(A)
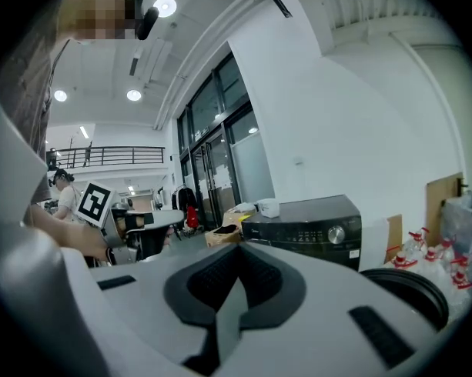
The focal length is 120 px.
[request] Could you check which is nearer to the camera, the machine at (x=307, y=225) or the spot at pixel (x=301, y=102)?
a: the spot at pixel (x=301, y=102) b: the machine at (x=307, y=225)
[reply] b
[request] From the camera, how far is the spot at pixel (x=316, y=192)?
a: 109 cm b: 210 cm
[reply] a
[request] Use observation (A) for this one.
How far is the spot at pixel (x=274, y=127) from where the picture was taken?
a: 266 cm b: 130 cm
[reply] b
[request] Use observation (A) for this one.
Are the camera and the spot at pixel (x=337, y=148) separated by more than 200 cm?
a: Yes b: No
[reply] b
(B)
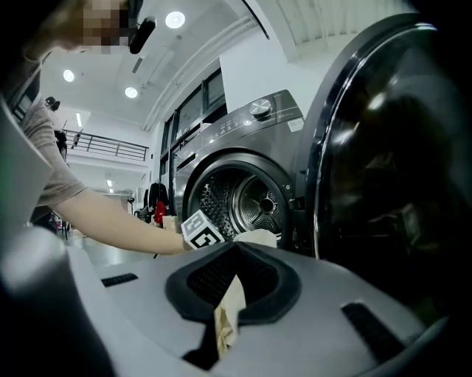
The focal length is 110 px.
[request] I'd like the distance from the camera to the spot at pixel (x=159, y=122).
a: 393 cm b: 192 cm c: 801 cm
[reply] a
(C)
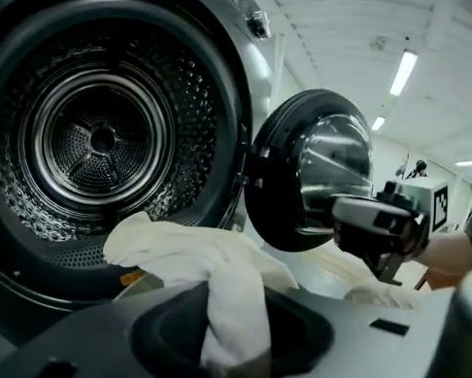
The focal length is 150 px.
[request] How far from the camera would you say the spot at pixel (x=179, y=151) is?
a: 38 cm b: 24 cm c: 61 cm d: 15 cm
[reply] c
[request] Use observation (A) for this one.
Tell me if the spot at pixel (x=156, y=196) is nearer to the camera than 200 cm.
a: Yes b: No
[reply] b
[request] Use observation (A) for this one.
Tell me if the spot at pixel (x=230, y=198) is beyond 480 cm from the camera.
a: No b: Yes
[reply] a
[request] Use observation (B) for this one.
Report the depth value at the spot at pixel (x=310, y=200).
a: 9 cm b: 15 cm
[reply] b
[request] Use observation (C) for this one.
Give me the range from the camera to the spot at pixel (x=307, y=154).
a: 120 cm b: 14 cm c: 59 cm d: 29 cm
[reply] d
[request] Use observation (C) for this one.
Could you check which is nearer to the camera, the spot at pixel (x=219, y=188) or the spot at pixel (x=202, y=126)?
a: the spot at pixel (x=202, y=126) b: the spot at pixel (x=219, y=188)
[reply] b
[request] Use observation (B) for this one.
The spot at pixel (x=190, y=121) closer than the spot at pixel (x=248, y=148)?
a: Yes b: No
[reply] b
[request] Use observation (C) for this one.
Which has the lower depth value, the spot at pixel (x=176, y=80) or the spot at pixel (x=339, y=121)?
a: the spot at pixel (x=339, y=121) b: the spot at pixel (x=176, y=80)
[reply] a
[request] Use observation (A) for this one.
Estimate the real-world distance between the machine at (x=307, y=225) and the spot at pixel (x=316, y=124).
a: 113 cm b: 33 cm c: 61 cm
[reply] a
